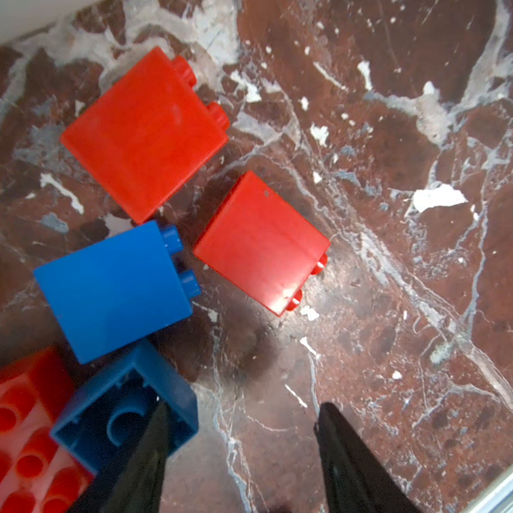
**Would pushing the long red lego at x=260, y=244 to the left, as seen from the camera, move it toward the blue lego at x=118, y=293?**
yes

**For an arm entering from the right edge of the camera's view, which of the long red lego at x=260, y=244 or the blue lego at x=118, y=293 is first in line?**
the long red lego

